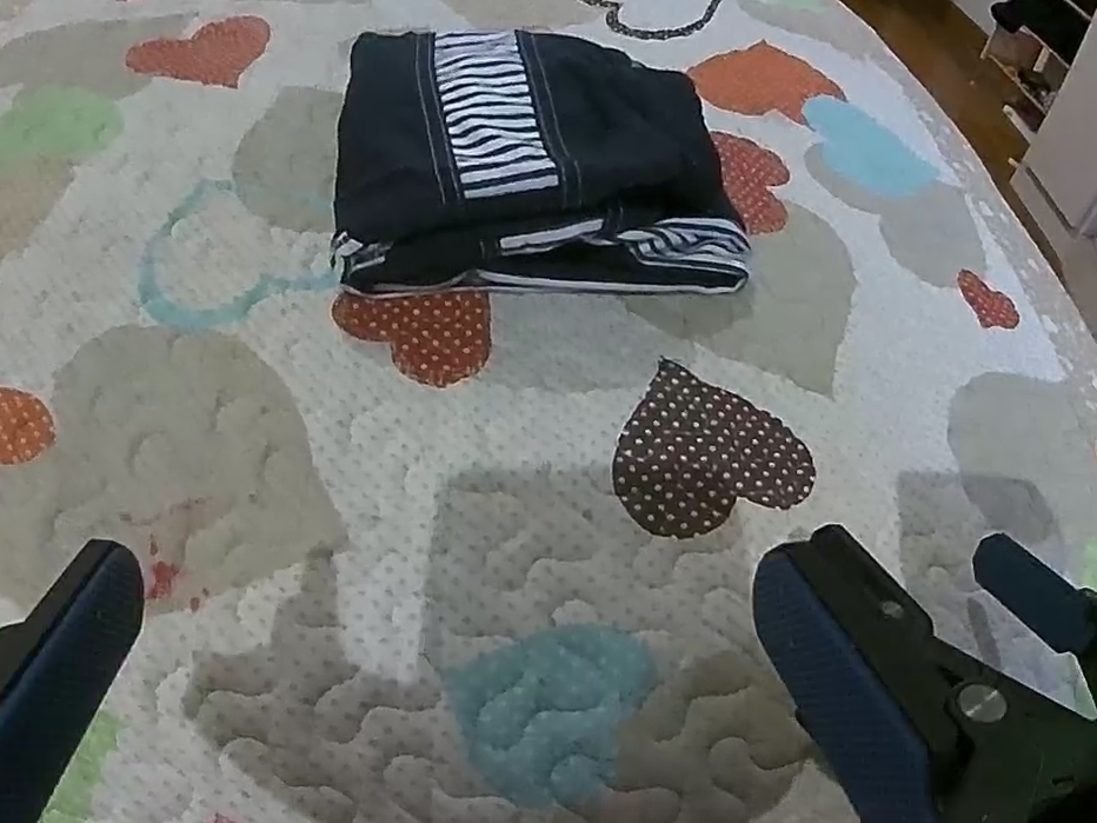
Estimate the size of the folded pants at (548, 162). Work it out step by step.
Real span ≈ 15.4 cm
Edges: (335, 164), (719, 161)
Span in the image = √((719 − 335)² + (164 − 161)²) = 384 px
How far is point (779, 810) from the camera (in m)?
0.159
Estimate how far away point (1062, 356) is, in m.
0.290
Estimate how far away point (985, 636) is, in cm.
18.9
